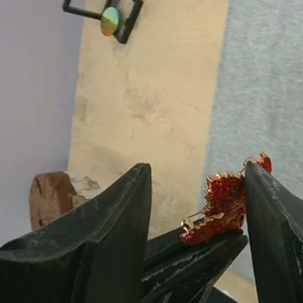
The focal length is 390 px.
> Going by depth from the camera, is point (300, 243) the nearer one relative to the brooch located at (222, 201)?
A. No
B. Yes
B. Yes
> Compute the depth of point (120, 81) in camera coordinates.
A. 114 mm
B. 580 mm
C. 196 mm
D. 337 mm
B. 580 mm
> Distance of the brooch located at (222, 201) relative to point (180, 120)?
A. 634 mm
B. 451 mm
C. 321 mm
C. 321 mm
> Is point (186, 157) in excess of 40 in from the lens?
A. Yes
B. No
B. No
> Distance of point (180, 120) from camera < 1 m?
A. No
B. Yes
B. Yes
